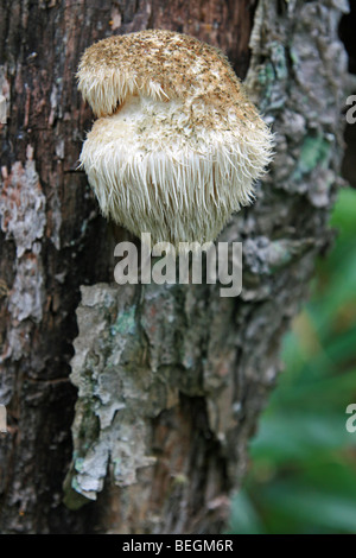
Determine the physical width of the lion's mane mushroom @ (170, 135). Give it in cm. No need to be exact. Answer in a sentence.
I'd put it at 15cm.
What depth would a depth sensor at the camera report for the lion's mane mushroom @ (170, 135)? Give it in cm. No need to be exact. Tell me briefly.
About 51cm.
